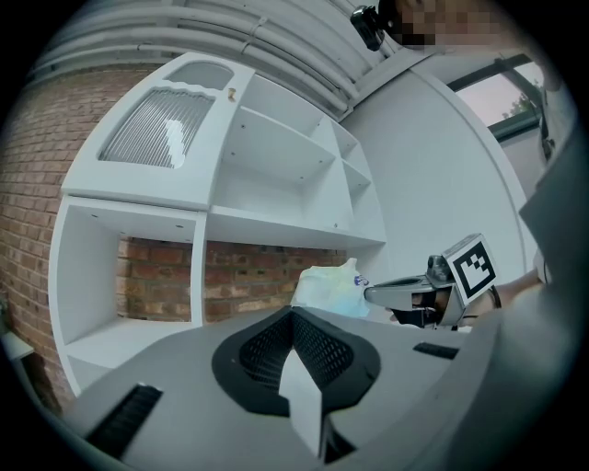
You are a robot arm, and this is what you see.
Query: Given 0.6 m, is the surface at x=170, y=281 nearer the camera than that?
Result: yep
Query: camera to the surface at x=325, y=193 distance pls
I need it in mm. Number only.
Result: 525
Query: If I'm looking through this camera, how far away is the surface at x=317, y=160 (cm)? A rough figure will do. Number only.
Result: 50
